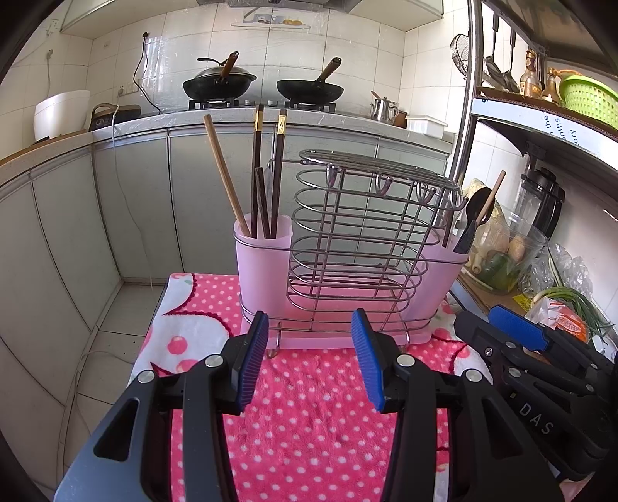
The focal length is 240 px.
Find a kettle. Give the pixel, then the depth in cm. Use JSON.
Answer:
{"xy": [384, 108], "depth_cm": 96.1}

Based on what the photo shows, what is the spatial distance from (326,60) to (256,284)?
54.57 inches

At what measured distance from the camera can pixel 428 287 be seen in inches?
10.41

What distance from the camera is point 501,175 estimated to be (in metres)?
0.212

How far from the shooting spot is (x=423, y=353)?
1.007 feet

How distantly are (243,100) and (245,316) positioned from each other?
125.8cm

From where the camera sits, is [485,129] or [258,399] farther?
[485,129]

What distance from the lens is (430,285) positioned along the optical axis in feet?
0.860

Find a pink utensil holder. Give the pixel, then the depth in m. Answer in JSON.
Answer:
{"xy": [263, 267], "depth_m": 0.227}

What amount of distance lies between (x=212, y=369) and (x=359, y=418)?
230 mm

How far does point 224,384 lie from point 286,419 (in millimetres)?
200

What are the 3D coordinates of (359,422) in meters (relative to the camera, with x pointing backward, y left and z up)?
(-0.217, -0.057, -0.190)

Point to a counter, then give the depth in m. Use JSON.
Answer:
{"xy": [240, 118], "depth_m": 0.678}

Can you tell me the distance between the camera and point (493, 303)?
1.193 ft

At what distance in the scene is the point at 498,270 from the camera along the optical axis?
14.94 inches

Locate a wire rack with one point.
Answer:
(359,239)

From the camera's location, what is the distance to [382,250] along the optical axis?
1.093m

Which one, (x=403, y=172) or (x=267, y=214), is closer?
(x=403, y=172)

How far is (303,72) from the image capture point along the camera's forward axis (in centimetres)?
104.8

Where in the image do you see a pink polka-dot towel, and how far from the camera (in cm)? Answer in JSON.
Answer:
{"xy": [309, 406], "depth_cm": 23.1}

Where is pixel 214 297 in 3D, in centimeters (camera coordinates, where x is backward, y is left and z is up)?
(-35.5, 15.1, -6.8)

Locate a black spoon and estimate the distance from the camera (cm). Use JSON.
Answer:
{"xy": [477, 211], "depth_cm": 23.9}

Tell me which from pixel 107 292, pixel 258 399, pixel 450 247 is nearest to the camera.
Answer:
pixel 258 399
